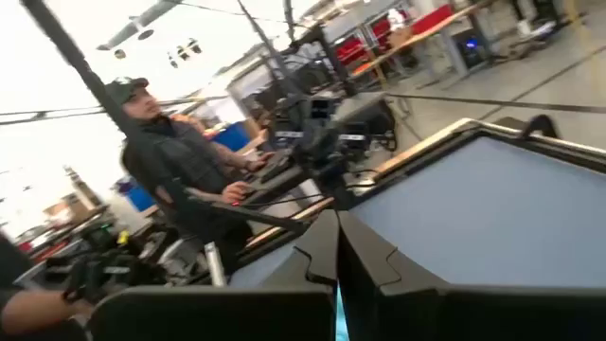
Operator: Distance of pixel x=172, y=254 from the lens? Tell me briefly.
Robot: The camera is separated from pixel x=172, y=254 by 0.966 metres.
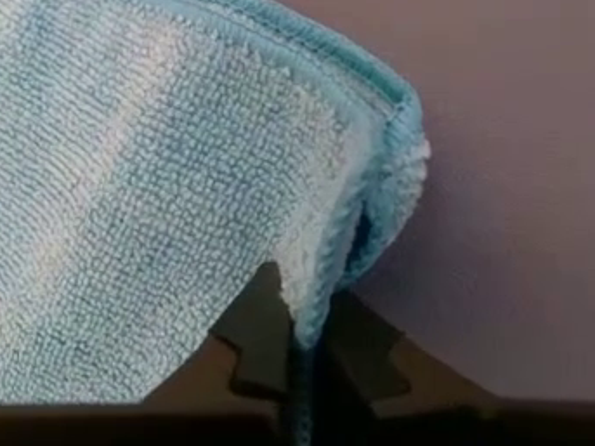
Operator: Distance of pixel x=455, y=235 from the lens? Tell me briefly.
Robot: The camera is separated from pixel x=455, y=235 by 0.133 metres.
